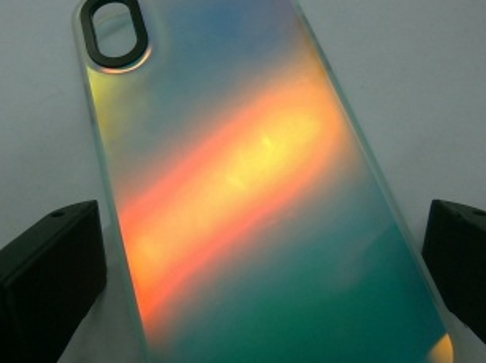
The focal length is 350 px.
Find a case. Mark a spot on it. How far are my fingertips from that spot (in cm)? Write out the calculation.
Where the fingertips would meet: at (264, 213), depth ≈ 11.4 cm
Case: at (256, 208), depth ≈ 9.9 cm
Ahead = object depth − fingertip depth = 9.9 − 11.4 = -1.5 cm
Right of the fingertips ≈ -0.3 cm
Down from the fingertips ≈ -0.2 cm
Distance = √(ahead² + right² + down²) = √((-1.5)² + (-0.3)² + (-0.2)²) = 1.5 cm
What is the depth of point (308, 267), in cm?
8.6
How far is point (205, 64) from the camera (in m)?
0.120
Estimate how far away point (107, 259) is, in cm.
8.8
